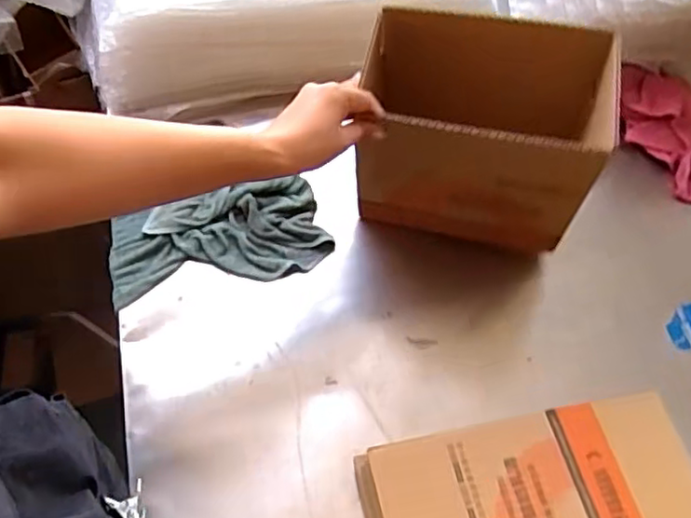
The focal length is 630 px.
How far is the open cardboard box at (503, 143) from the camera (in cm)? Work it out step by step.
Endpoints: (355, 147), (617, 145)
Physical size ≈ 28.4 cm
Apparent size = √((617 − 355)² + (147 − 145)²) = 262 px
Depth = focal length × physical size ÷ apparent size = 630 × 28.4 ÷ 262 = 68.3 cm
